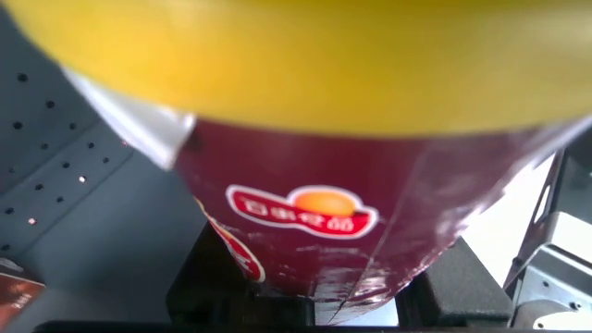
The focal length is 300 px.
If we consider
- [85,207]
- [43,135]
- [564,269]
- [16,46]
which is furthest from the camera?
[564,269]

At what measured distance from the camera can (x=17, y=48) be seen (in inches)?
7.66

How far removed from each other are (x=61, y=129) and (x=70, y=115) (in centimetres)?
1.3

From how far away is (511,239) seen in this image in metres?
0.433

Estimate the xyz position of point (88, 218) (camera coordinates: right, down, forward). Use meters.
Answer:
(-0.186, 0.044, 0.268)

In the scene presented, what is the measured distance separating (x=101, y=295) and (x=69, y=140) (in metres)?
0.129

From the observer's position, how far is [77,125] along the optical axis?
0.248 m

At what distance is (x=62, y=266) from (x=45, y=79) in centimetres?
14.8

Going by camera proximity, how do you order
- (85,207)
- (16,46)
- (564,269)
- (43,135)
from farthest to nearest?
1. (564,269)
2. (85,207)
3. (43,135)
4. (16,46)

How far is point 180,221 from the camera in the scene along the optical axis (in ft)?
0.884

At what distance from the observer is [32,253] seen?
0.823ft

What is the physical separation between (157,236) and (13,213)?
0.110 metres

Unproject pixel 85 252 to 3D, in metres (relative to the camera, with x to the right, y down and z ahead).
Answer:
(-0.178, 0.070, 0.253)

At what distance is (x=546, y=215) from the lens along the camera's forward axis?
41.9 centimetres

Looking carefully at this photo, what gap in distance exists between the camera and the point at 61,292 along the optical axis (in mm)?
236

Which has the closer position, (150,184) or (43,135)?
(43,135)

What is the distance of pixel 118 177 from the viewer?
0.292m

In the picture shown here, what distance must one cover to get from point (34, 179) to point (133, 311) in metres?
0.132

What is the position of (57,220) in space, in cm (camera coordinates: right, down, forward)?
(-21.3, 4.6, 26.7)

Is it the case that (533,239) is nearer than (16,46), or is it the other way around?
(16,46)

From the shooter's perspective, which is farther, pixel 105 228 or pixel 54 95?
pixel 105 228

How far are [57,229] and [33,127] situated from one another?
0.094m

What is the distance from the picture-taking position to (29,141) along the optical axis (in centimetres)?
22.4
